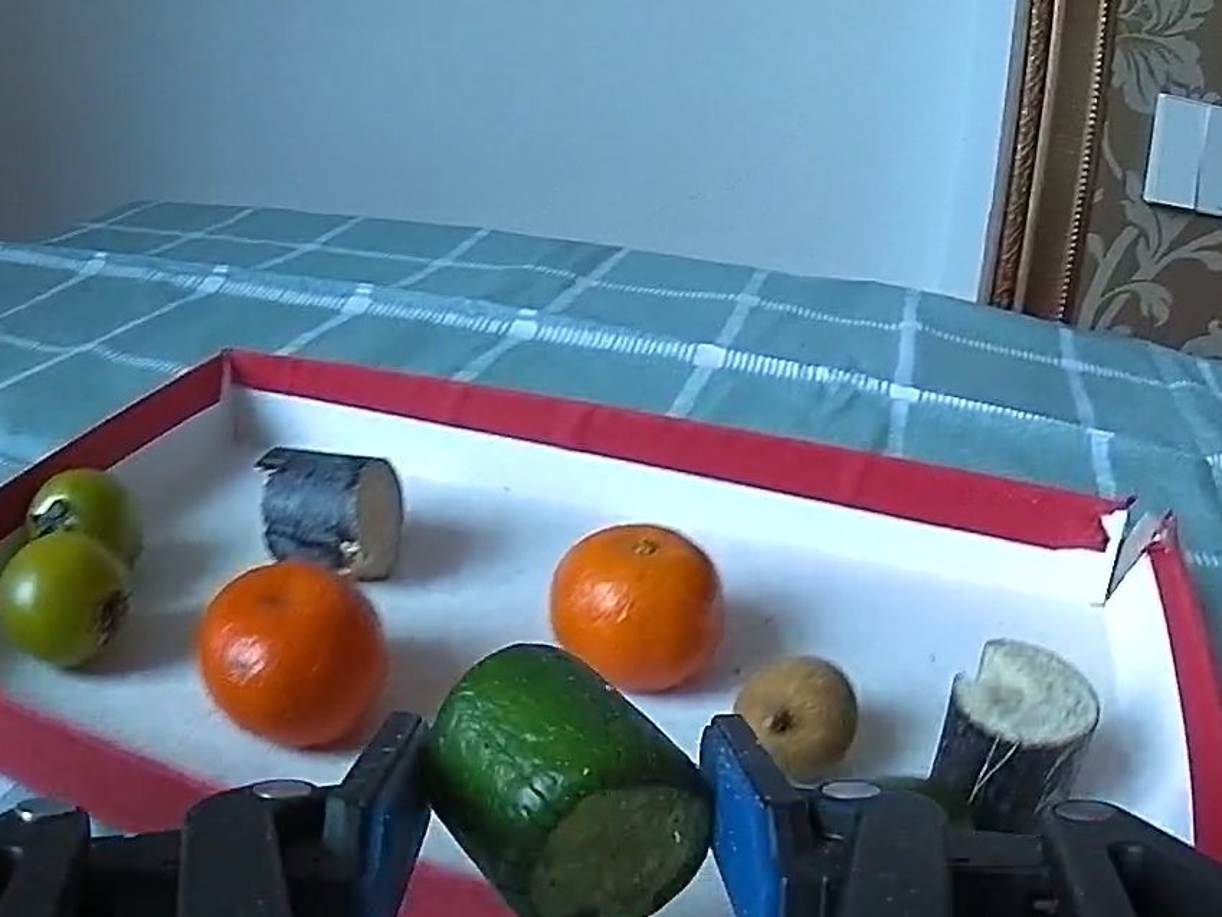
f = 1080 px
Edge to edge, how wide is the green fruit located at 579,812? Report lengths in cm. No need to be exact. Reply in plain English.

The estimated width of the green fruit located at 579,812 is 3 centimeters.

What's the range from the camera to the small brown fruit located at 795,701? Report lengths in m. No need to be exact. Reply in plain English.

The camera sees the small brown fruit located at 795,701 at a depth of 0.23 meters.

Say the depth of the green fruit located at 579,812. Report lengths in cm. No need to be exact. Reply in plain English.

The estimated depth of the green fruit located at 579,812 from the camera is 12 centimeters.

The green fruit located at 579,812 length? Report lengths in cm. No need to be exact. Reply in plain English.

Measured along its longest side, the green fruit located at 579,812 is about 4 centimeters.

